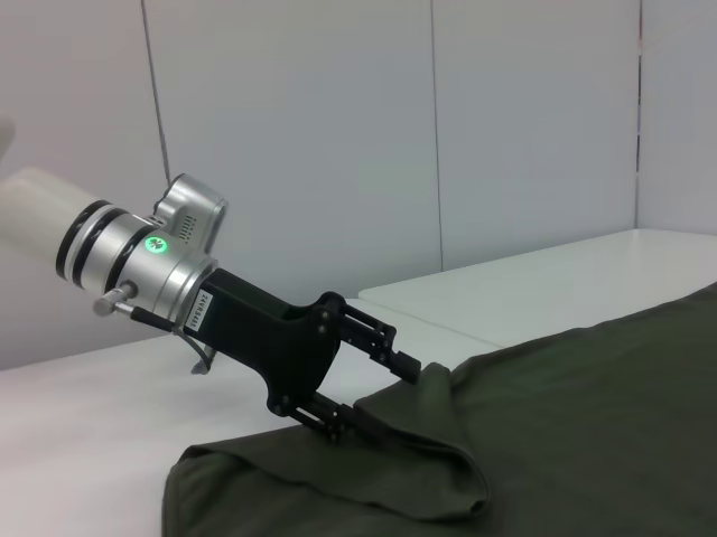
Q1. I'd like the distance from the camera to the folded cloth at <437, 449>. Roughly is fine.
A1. About 44cm

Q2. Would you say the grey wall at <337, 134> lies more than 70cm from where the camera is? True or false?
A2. True

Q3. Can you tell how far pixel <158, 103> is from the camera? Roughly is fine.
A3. About 79cm

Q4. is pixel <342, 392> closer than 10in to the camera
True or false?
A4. False

